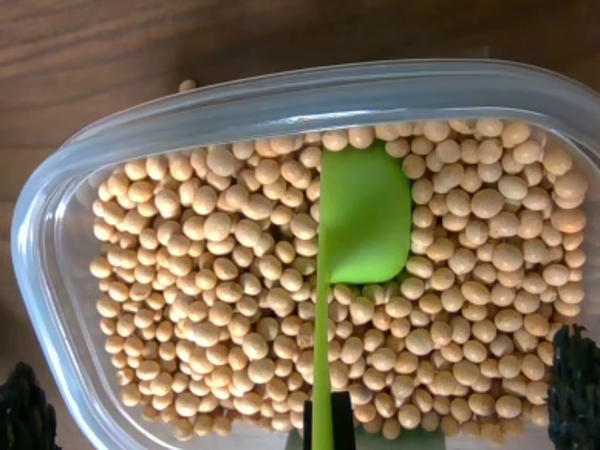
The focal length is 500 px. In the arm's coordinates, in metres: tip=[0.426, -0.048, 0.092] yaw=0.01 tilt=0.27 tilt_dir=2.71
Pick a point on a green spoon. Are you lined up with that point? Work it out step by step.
Green spoon: at (367, 203)
Where the gripper would land: (325, 289)
Offset right in the image ≈ 0.010 m
Offset up in the image ≈ 0.026 m
Image right, in the arm's axes = (cos(yaw), sin(yaw)) = (cos(0.01), sin(0.01)) = (1.000, 0.010)
Image up, in the arm's axes = (-sin(yaw), cos(yaw)) = (-0.010, 1.000)
Move = offset right × image right + offset up × image up = 0.010 × (1.000, 0.010) + 0.026 × (-0.010, 1.000) = (0.010, 0.026) m
Goal = tip + move = (0.426, -0.048) + (0.010, 0.026) = (0.436, -0.022) m
Distance to move = √(0.010² + 0.026²) = 0.028 m
Lined up (within 0.02 m)? 0.028 ≥ 0.02, so no
